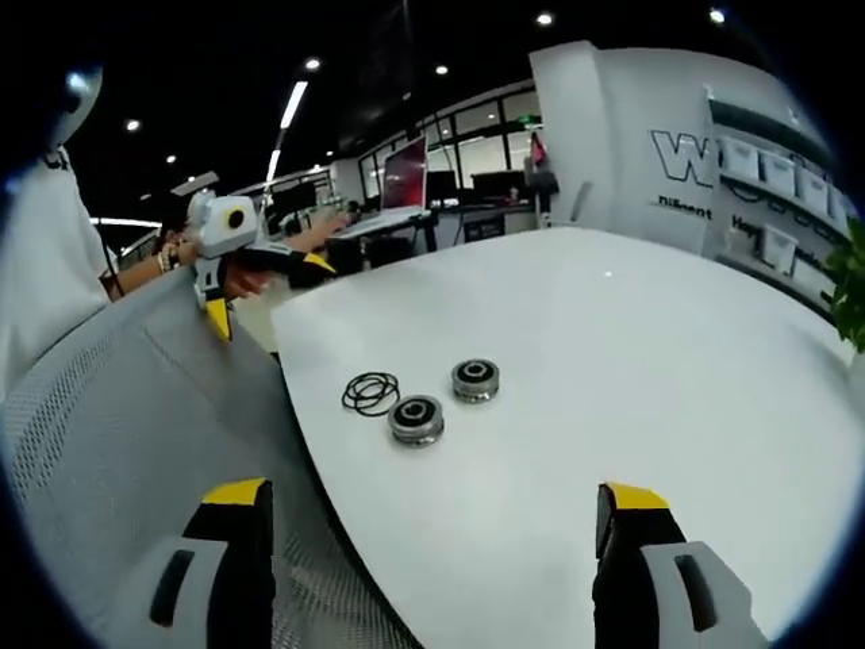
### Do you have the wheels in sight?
Yep

